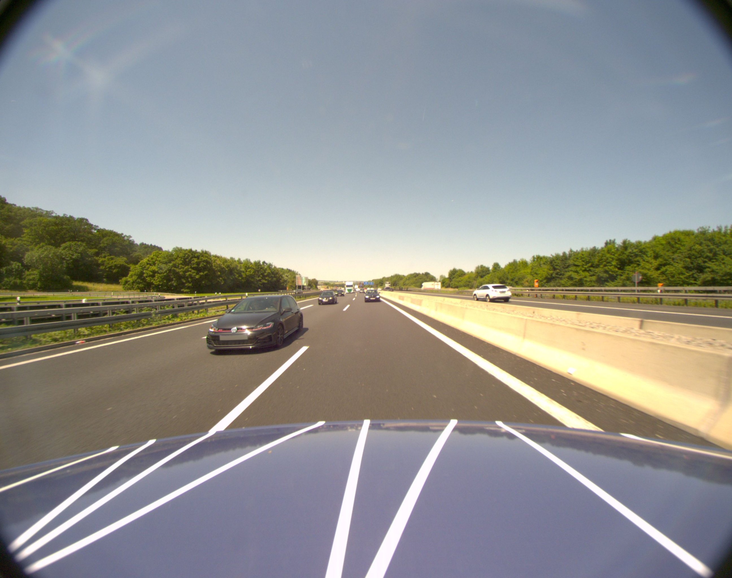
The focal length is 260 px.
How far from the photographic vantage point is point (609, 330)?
6182 millimetres

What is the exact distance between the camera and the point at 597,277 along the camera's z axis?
5827 cm

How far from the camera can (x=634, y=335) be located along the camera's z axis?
17.9 ft

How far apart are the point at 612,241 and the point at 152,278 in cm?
12183

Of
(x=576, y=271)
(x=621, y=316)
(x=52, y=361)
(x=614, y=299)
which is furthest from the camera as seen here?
(x=576, y=271)

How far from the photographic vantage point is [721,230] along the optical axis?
44446mm

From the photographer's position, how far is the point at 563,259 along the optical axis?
2658 inches

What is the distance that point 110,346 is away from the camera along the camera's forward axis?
28.1ft

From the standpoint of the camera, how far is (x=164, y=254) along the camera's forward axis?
69801 millimetres

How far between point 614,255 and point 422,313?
6619cm

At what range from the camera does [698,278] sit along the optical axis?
42488 mm

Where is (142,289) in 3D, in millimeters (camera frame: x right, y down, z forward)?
(-68433, -657, 78106)

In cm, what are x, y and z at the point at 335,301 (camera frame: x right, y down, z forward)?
(-338, 101, 2729)

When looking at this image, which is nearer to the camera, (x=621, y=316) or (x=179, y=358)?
(x=179, y=358)

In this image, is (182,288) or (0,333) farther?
(182,288)

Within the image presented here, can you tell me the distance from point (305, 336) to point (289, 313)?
70.8 inches

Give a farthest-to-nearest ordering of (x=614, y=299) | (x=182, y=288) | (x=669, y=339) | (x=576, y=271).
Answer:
(x=182, y=288) > (x=576, y=271) > (x=614, y=299) > (x=669, y=339)

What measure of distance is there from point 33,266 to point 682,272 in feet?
515

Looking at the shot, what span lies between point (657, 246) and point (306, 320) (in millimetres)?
69841

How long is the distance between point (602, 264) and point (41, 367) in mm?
80961

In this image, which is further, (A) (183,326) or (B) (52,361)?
(A) (183,326)

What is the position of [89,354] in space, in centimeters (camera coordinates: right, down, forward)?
(-832, 186, 769)

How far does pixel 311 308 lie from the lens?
2335 centimetres
